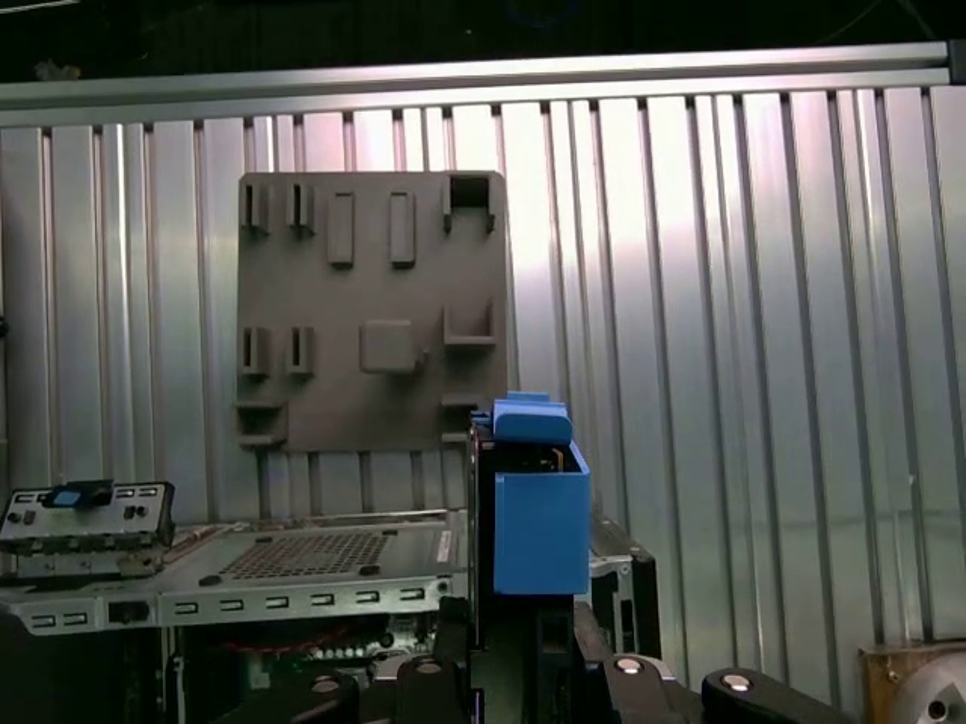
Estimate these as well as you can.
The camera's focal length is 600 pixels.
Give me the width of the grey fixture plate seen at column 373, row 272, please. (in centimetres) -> 20.3 centimeters
